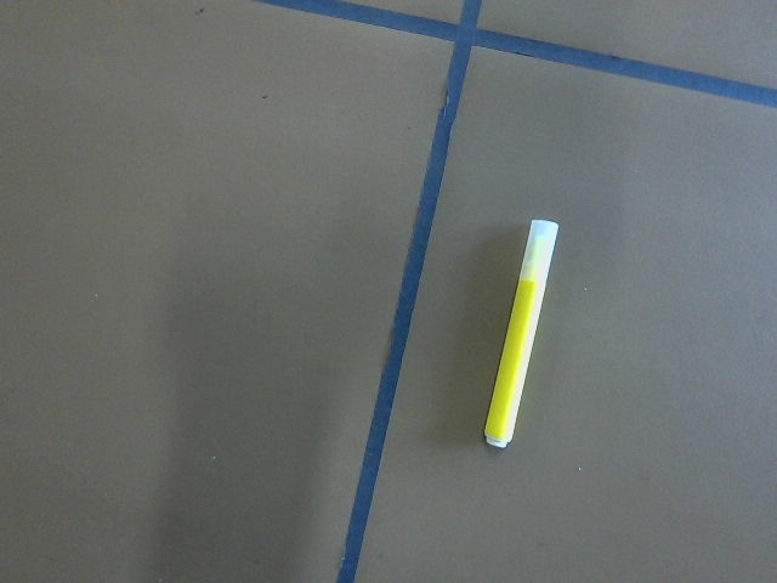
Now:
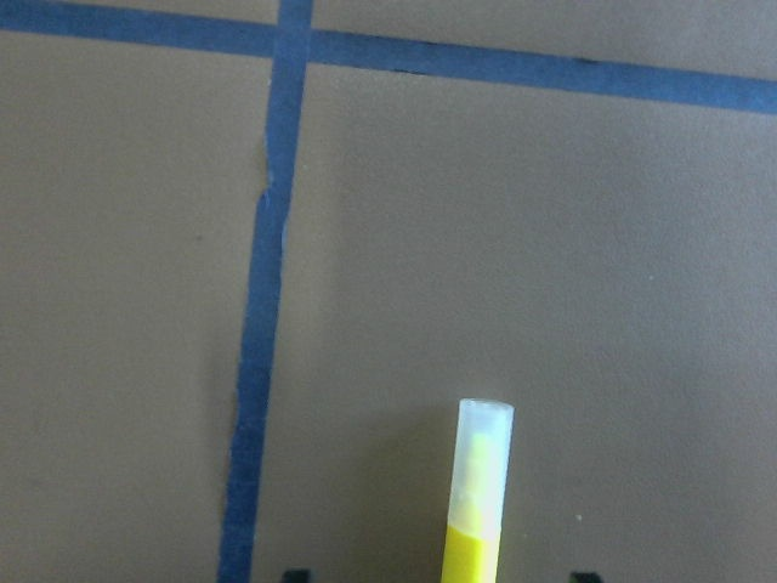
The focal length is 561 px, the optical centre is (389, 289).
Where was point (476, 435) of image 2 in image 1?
[538, 236]
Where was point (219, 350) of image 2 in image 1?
[412, 185]
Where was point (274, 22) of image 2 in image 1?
[458, 23]
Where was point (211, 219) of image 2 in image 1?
[415, 119]
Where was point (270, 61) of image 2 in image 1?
[453, 43]
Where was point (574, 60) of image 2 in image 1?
[608, 56]
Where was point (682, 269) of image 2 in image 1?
[652, 167]
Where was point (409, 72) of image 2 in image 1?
[523, 54]
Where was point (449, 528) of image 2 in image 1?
[520, 280]
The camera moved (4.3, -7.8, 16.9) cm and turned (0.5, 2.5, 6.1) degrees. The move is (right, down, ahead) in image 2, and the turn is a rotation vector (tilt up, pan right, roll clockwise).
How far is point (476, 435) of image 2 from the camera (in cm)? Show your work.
Same point in image 1: (538, 236)
Lens distortion: small
With the camera's turn undone = (538, 236) rotated by (-0.5, -2.5, -6.1) degrees = (506, 227)
Disparity in y = 227 - 435 = -208 px
Pixels from centre = 227 - 289 = -62 px
Depth = (focal length * move down - pixels from centre * move ahead) / disparity = (561 * (-7.8) - (-62) * 16.9) / (-208) = (-4375.8 - (-1047.8)) / (-208) = -3328 / (-208) = 16.0 cm
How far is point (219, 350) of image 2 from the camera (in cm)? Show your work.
Same point in image 1: (412, 185)
Lens distortion: small
With the camera's turn undone = (412, 185) rotated by (-0.5, -2.5, -6.1) degrees = (377, 190)
Disparity in y = 190 - 350 = -160 px
Pixels from centre = 190 - 289 = -99 px
Depth = (focal length * move down - pixels from centre * move ahead) / disparity = (561 * (-7.8) - (-99) * 16.9) / (-160) = (-4375.8 - (-1673.1)) / (-160) = -2702.7 / (-160) = 16.9 cm
